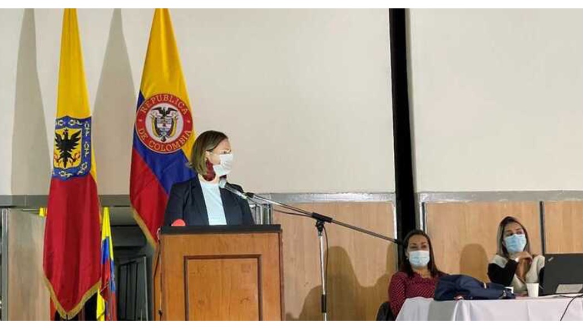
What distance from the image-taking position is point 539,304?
4.28 meters

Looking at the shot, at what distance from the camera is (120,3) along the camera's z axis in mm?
7445

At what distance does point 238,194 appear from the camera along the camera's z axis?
495 centimetres

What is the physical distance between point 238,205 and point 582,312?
178 cm

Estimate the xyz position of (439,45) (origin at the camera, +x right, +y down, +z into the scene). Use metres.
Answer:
(1.11, -0.89, 7.62)

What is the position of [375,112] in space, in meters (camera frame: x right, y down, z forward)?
(0.62, -0.38, 7.53)

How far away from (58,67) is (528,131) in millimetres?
3512

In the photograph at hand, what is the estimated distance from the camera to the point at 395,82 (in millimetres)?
7641

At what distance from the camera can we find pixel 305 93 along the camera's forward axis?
7.48 m

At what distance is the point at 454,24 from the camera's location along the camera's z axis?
25.1ft

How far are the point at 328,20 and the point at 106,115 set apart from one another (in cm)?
180

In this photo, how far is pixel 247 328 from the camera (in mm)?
2742

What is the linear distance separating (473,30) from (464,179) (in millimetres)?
1136

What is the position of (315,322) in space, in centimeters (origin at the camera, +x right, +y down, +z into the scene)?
(7, 44, 280)

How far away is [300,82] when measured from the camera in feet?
24.6

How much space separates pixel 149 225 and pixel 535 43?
10.6 feet

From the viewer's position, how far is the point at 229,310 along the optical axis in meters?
4.32

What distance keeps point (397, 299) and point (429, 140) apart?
164 cm

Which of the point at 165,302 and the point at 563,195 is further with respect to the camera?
the point at 563,195

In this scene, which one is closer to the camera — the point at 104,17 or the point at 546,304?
the point at 546,304

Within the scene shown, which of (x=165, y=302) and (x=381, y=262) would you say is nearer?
(x=165, y=302)
